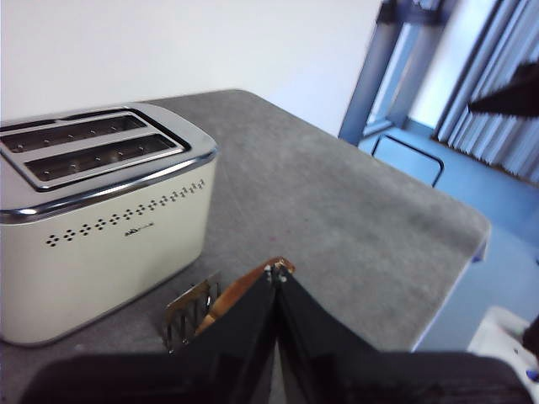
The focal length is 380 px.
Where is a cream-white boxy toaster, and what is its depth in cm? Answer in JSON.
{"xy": [107, 185], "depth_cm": 33.1}
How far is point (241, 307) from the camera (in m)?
0.100
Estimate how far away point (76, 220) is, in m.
0.316
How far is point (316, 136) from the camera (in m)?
0.976
